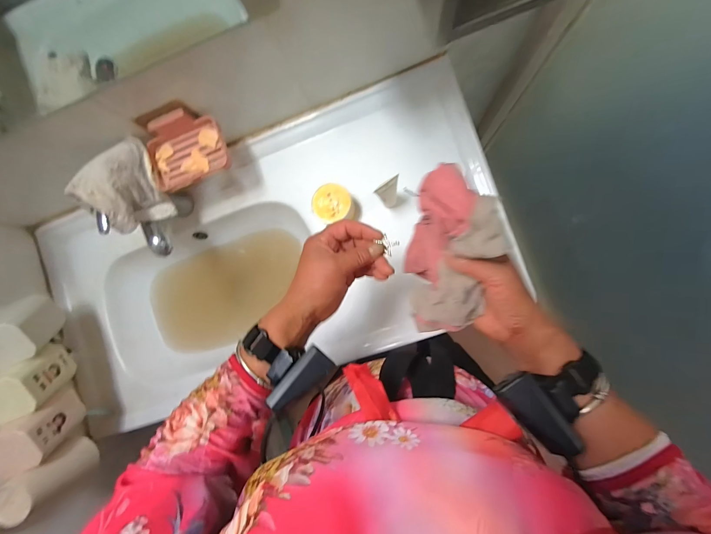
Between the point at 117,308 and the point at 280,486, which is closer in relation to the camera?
the point at 280,486

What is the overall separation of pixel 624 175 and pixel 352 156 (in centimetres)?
53.3

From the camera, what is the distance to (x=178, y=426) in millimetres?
288

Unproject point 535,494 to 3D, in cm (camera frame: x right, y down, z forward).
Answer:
(11.4, 14.3, 19.4)

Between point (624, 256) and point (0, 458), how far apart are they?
106.1 centimetres

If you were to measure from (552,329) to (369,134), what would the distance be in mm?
464

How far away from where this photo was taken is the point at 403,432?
255 millimetres

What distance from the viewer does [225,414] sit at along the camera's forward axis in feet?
0.97

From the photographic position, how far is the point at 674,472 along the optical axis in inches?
9.44

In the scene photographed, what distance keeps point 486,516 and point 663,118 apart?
2.339ft

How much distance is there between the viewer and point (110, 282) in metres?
0.65

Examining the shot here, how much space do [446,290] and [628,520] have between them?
8.91 inches

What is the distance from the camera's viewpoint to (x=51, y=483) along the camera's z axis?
437 mm

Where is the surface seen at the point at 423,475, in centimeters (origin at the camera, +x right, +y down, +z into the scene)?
(4.6, 14.1, 20.8)

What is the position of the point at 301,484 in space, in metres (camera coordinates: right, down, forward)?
(-0.036, 0.144, 0.205)

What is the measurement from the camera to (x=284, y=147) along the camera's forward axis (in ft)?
1.95

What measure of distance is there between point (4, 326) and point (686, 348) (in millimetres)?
1029

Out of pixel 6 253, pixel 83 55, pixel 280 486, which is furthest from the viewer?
pixel 6 253

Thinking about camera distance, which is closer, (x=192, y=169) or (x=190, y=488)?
(x=190, y=488)

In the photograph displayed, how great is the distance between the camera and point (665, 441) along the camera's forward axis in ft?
0.81

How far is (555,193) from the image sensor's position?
772 millimetres

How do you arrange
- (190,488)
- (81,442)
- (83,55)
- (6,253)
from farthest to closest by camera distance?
1. (6,253)
2. (81,442)
3. (83,55)
4. (190,488)
